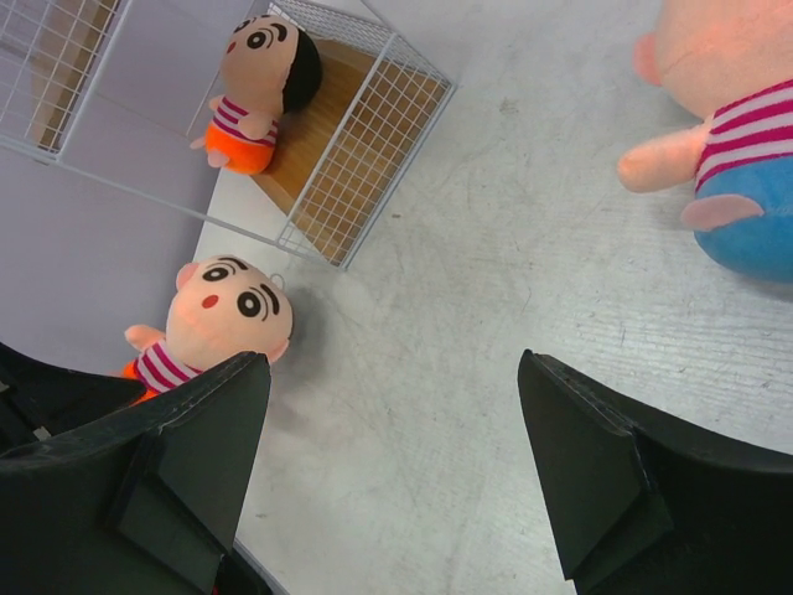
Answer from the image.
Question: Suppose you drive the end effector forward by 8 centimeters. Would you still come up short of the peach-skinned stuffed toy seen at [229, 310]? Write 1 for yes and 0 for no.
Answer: 1

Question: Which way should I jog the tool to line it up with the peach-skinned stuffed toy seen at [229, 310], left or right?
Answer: left

